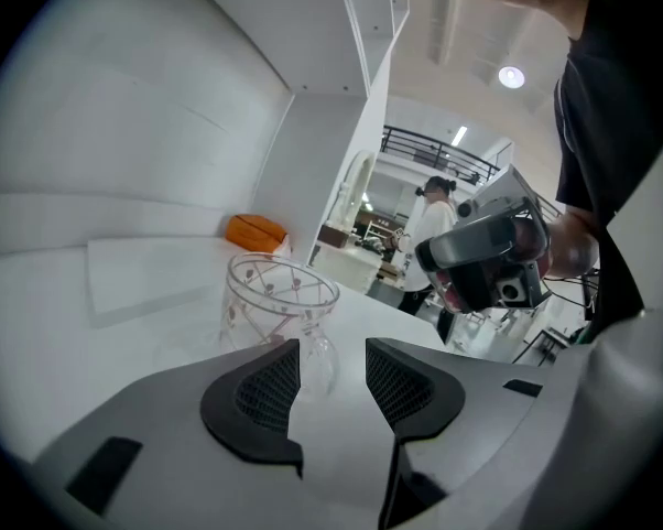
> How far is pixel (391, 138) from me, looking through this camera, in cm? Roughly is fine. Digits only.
331
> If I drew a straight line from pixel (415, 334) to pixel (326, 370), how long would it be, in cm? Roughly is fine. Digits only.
23
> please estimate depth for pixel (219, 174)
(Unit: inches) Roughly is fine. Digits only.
13
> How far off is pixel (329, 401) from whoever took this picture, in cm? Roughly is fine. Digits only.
12
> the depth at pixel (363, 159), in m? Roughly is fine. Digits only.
1.18
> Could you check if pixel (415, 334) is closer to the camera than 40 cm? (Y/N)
Y
